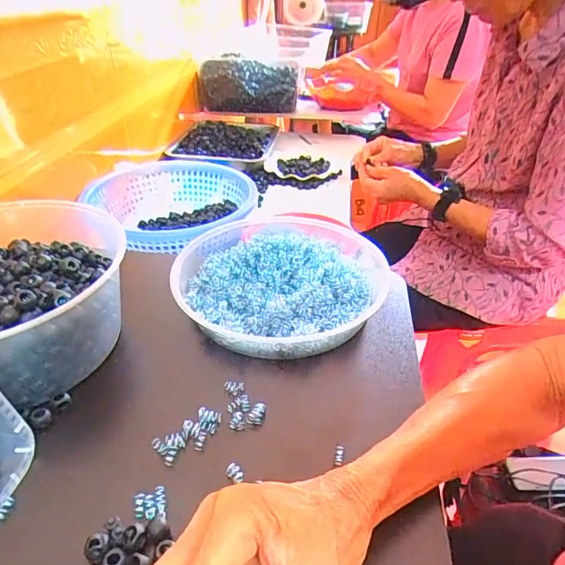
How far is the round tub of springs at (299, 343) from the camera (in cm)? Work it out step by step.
Opposite edges: (169, 283), (390, 283)
Real span ≈ 24.4 cm
Span in the image = 390 − 169 = 221 px
Focal length ≈ 430 px
Distance = focal length × real span ÷ span in the image = 430 × 24.4 ÷ 221 = 47.5 cm
